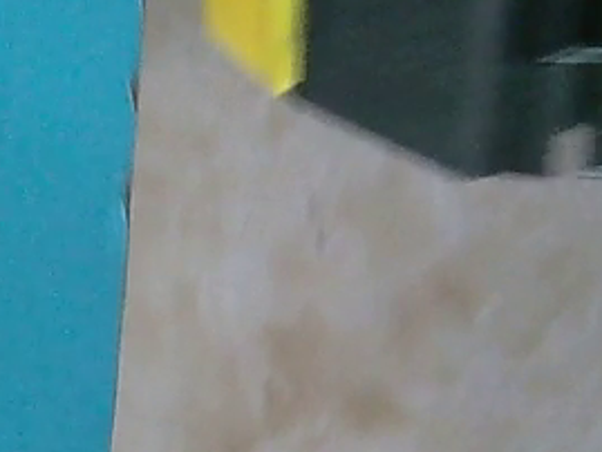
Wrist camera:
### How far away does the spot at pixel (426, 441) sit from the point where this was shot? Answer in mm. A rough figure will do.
343

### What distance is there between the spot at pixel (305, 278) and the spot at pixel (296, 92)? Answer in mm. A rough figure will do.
178

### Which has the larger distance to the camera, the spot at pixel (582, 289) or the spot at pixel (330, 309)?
spot at pixel (582, 289)

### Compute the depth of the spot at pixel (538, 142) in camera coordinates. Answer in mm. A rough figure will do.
156

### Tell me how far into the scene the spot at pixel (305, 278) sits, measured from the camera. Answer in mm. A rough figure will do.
335

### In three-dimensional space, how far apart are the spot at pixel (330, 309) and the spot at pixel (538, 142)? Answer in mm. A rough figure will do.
189

